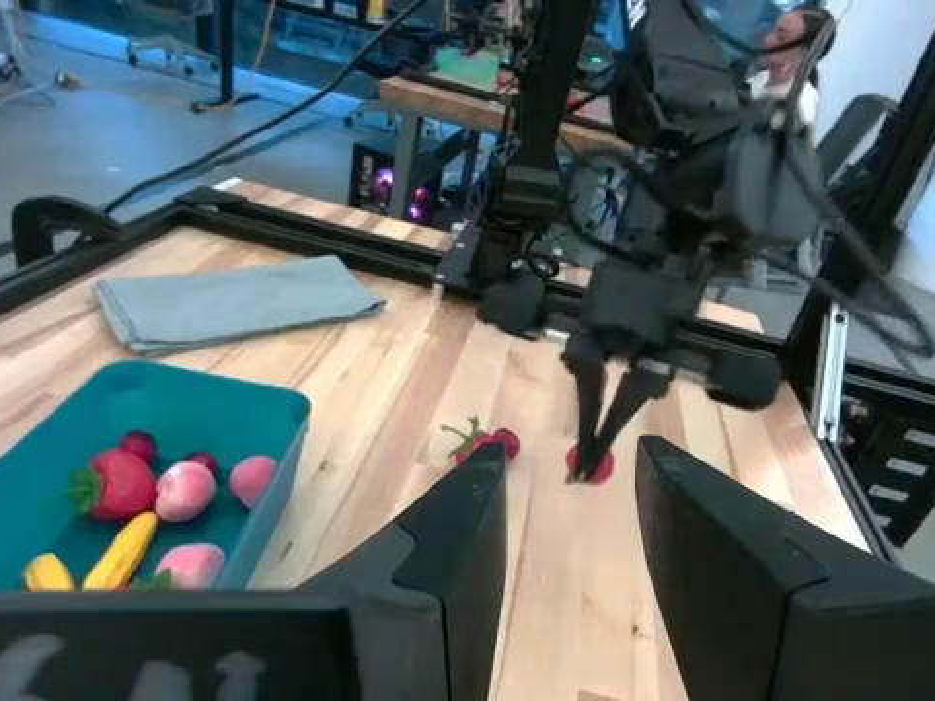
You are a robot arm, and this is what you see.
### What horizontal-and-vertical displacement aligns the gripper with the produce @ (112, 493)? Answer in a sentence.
Depth aside, aligning with the produce @ (112, 493) needs a move of 23.4 cm to the left and 13.6 cm down.

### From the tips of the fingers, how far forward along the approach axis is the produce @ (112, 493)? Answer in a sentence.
The forward offset of the produce @ (112, 493) from the gripper's fingertips along the gripper's axis is 20.5 cm.

